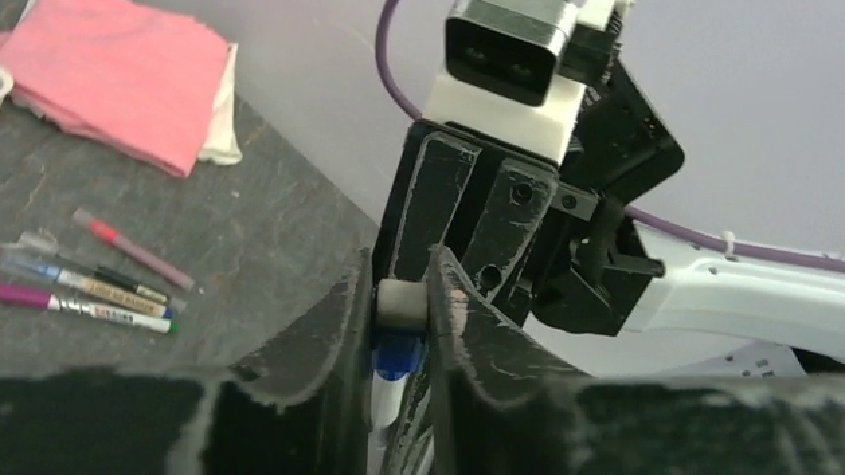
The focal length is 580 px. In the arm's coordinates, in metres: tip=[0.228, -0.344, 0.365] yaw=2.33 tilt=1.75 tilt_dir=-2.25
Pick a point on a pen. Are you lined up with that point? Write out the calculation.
Pen: at (14, 294)
Where the gripper would land if lowered straight down: below the image
Error right in the image ≈ -0.108 m
Error up in the image ≈ 0.185 m
Image right, in the arm's axes = (cos(yaw), sin(yaw)) = (cos(2.33), sin(2.33)) = (-0.688, 0.725)
Image up, in the arm's axes = (-sin(yaw), cos(yaw)) = (-0.725, -0.688)
Move = error right × image right + error up × image up = -0.108 × (-0.688, 0.725) + 0.185 × (-0.725, -0.688) = (-0.060, -0.206) m
Goal = tip + move = (0.228, -0.344) + (-0.060, -0.206) = (0.168, -0.550) m
Length of the move = √((-0.060)² + (-0.206)²) = 0.215 m
Lined up (within 0.02 m)? 0.215 ≥ 0.02, so no
